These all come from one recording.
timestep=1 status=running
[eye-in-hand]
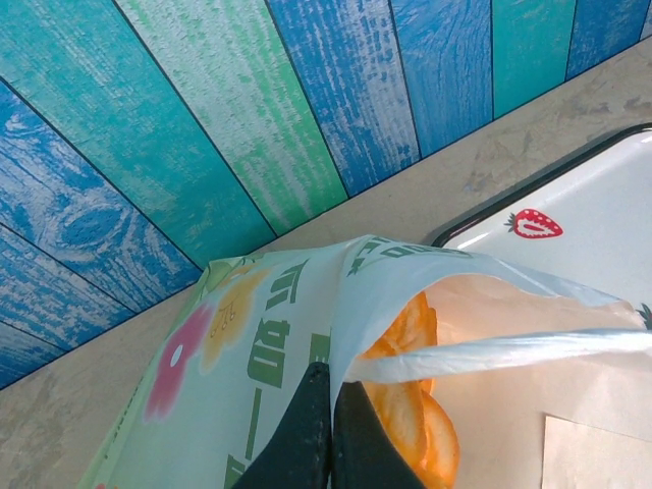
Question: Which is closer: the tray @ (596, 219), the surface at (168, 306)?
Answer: the tray @ (596, 219)

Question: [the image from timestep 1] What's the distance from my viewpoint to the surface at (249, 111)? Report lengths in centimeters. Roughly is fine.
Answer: about 35 cm

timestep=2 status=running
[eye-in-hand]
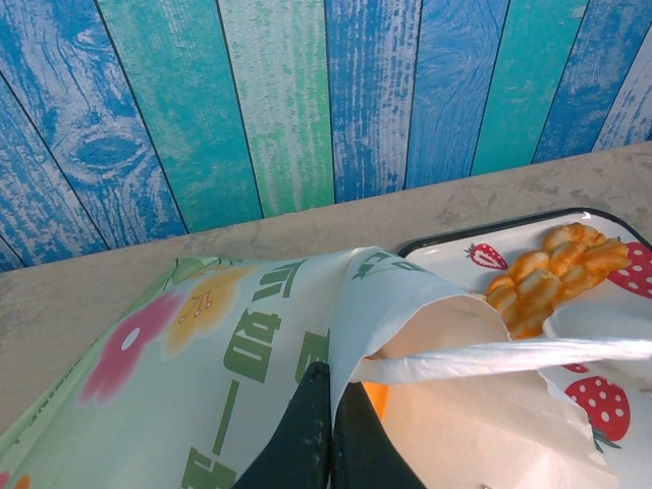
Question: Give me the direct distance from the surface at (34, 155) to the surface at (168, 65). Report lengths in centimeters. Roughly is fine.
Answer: about 16 cm

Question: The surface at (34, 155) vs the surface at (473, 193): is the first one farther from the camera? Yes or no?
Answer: no

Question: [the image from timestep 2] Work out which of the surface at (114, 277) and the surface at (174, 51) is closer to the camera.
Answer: the surface at (174, 51)

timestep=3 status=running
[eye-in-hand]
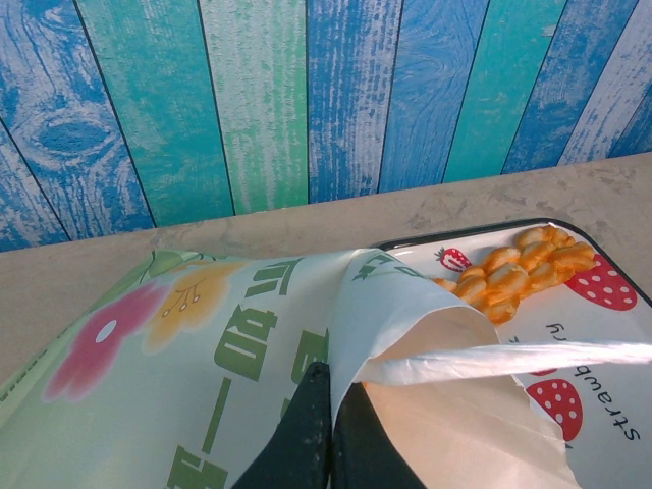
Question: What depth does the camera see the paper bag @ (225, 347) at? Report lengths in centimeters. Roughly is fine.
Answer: about 16 cm

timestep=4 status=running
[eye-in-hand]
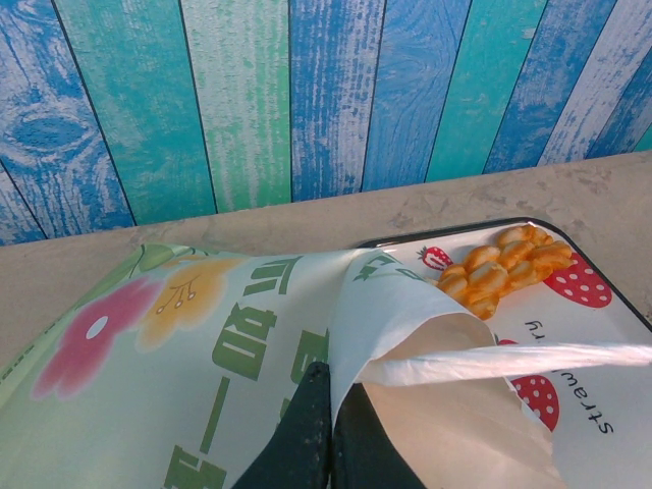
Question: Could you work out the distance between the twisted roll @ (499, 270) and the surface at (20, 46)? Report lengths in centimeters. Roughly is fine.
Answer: about 46 cm

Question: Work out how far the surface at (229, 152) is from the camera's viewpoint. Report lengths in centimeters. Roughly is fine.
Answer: about 44 cm

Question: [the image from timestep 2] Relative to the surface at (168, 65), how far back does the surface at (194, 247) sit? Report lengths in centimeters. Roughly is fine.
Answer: about 9 cm

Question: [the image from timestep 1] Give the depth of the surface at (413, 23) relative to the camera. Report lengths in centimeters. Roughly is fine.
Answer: about 35 cm

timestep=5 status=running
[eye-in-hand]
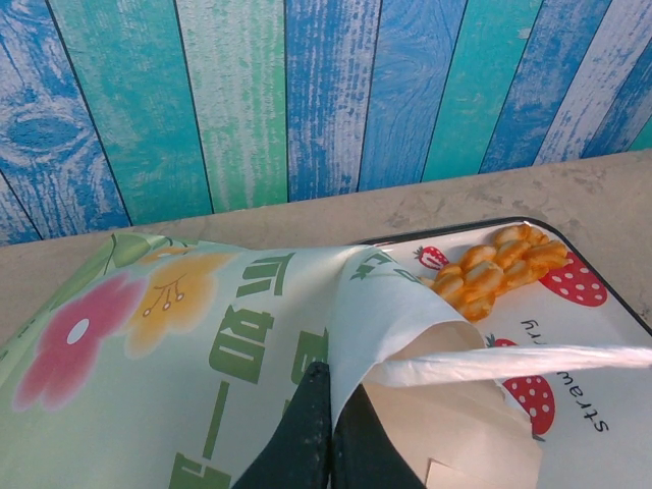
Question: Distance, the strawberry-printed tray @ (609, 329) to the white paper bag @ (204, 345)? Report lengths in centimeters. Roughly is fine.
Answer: about 40 cm

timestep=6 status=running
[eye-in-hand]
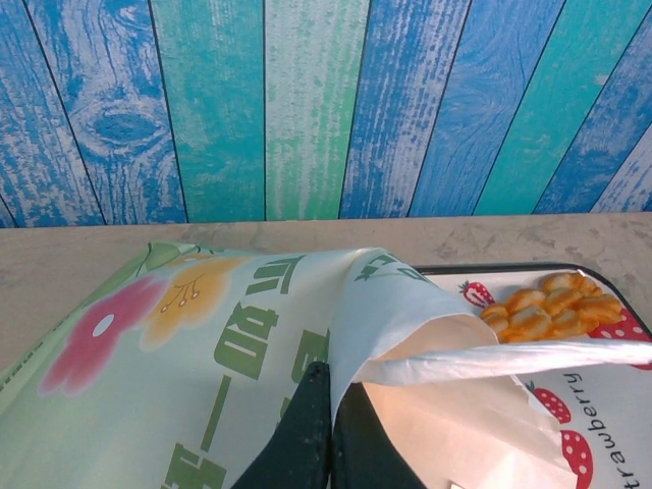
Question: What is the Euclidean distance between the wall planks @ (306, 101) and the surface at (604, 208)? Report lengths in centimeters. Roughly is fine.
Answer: about 48 cm

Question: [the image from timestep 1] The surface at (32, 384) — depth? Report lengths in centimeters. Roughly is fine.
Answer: about 43 cm

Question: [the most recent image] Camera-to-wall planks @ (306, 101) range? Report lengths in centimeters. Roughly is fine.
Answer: about 41 cm

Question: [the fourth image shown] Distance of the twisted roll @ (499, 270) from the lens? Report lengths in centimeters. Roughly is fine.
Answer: about 39 cm

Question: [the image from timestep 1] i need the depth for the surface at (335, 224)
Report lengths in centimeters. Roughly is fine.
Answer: about 42 cm

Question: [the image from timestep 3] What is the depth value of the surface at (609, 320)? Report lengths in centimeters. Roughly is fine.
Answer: about 38 cm

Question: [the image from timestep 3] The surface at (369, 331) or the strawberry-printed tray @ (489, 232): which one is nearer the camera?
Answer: the surface at (369, 331)

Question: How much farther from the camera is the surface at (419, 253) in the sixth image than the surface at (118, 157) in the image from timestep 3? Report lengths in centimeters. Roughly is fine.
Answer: 6 cm

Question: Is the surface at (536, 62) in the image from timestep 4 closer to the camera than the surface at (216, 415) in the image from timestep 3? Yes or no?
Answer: no

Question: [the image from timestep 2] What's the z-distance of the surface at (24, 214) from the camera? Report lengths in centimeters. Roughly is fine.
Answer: about 42 cm

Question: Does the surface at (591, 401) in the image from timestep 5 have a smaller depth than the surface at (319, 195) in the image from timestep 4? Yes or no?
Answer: yes

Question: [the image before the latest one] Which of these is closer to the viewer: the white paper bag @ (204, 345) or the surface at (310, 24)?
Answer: the white paper bag @ (204, 345)

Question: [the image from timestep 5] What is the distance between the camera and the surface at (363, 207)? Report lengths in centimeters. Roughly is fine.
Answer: about 49 cm

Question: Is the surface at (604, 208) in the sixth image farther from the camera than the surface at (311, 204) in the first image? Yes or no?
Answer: yes

